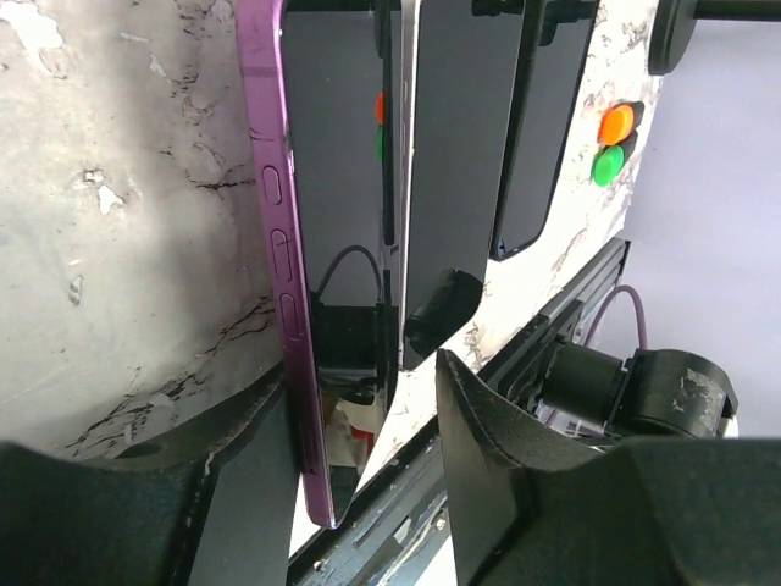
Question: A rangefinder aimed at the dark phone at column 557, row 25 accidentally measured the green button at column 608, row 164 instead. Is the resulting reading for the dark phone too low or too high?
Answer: too high

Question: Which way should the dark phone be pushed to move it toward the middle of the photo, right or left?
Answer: left

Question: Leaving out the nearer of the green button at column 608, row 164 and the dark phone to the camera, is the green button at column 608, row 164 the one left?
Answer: yes

